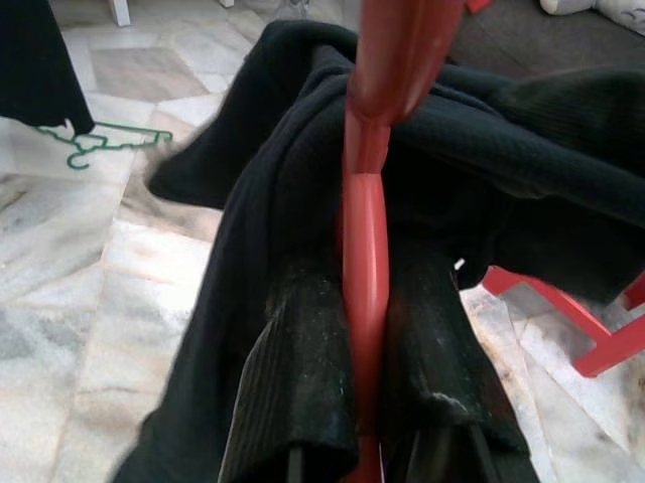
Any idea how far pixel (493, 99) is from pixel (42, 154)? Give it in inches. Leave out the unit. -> 41.8
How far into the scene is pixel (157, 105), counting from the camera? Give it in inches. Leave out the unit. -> 41.6
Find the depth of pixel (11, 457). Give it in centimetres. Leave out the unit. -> 60.2
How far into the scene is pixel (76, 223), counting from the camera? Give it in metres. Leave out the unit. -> 0.830
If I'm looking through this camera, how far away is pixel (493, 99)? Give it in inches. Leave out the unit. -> 3.5
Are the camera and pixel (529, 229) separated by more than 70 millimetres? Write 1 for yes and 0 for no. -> 1
